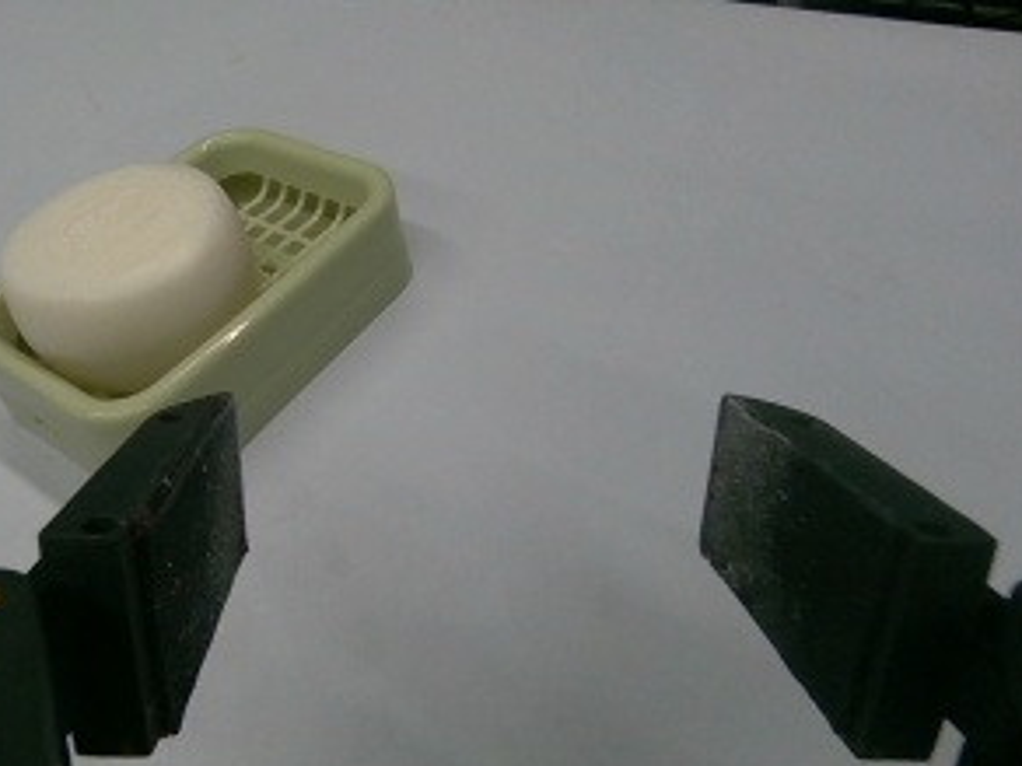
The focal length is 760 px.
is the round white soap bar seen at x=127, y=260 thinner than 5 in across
yes
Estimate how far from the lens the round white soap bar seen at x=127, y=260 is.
19.3 cm
